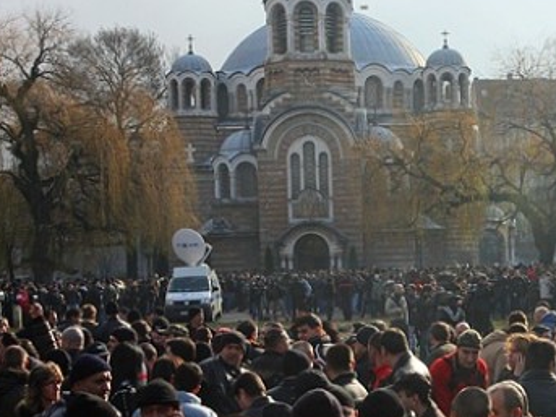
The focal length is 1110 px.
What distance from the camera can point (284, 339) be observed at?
9.53m

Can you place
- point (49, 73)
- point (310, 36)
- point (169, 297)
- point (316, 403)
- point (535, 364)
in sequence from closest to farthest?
point (316, 403) < point (535, 364) < point (169, 297) < point (49, 73) < point (310, 36)

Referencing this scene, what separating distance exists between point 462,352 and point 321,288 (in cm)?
2583

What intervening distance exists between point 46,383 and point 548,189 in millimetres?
38611

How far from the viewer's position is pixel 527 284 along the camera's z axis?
104ft

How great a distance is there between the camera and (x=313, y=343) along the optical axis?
11.4 m

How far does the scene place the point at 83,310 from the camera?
16.3 metres

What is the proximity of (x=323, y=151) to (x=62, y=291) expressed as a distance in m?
23.9

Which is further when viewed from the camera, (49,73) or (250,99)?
(250,99)

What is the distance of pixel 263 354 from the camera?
9712 mm

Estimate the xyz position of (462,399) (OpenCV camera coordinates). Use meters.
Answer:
(0.91, 0.94, 5.36)

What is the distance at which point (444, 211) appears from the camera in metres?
43.1

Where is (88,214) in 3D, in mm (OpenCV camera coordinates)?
(-6476, 235, 38573)

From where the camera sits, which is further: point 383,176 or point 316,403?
point 383,176

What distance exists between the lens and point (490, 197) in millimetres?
42665

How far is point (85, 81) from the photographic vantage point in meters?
38.8

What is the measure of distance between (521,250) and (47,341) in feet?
225

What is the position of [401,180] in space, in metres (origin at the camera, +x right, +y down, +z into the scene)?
(4.93, -1.11, 44.12)

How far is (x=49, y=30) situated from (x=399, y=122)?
25.4 metres

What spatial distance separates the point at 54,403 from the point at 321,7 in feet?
166

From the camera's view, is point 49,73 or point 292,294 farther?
point 49,73

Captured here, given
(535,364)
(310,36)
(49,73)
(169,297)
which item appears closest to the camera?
(535,364)

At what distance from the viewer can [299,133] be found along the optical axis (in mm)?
53678
